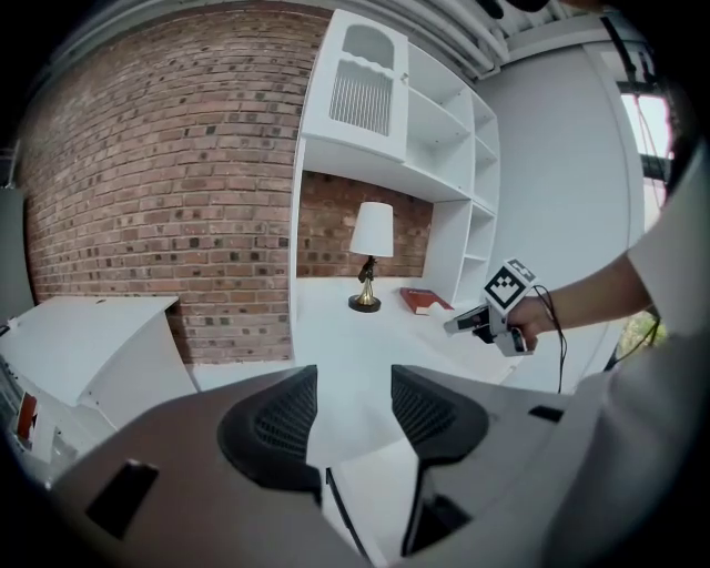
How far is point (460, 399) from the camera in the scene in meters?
0.050

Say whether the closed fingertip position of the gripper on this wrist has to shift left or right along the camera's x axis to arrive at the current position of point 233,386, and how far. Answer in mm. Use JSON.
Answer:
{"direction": "left", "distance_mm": 62}

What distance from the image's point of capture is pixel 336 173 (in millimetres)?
593

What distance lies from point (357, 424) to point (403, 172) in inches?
26.77

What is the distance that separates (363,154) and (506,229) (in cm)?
97.6

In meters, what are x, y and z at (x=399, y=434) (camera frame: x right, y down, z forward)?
(0.069, 0.229, 0.197)

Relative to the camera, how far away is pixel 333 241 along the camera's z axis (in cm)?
75.0

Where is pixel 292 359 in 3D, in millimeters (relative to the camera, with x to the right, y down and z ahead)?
(-345, 429, 853)

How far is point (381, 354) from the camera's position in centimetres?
39.1

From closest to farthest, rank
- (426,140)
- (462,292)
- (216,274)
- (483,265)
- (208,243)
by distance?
(208,243), (216,274), (426,140), (483,265), (462,292)

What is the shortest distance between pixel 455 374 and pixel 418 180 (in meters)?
0.637

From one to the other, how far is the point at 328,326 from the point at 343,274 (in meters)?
0.373

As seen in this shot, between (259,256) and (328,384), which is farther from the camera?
(259,256)

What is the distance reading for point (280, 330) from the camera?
0.777 m

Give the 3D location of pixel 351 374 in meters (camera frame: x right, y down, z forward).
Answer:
(-0.007, 0.188, 0.319)

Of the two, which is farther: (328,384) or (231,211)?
(231,211)

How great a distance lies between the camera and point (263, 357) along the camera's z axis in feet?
2.566

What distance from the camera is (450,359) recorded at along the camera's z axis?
37.8cm

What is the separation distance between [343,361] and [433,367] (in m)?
0.212

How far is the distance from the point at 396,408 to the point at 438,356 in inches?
14.92

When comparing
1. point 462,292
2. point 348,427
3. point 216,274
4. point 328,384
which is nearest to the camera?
point 348,427

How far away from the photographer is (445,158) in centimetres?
67.3

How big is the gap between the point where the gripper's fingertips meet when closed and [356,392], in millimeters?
223

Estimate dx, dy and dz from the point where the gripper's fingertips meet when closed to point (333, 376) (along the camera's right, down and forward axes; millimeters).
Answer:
(-50, 134, 198)

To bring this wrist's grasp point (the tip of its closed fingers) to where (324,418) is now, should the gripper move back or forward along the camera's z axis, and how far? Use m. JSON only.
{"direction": "forward", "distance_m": 0.107}

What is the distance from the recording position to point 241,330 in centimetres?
69.8

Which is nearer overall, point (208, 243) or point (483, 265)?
point (208, 243)
